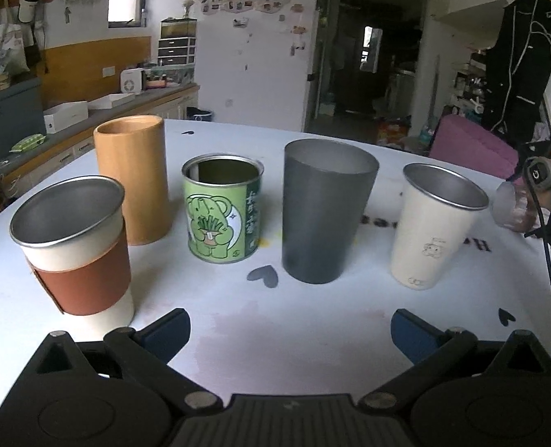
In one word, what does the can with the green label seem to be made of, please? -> Metal
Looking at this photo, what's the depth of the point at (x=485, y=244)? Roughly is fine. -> 0.3 m
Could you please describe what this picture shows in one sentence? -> Several cups and cup-like containers, along with a green-labelled can, stand on a white table in a cluttered room, with black gripper fingers at the bottom of the view.
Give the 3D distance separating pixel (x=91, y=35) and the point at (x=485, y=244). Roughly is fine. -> 2.7 m
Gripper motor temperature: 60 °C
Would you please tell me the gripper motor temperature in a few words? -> It's 60 °C.
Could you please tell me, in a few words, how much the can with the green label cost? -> Sorry, I can't tell from a photo.
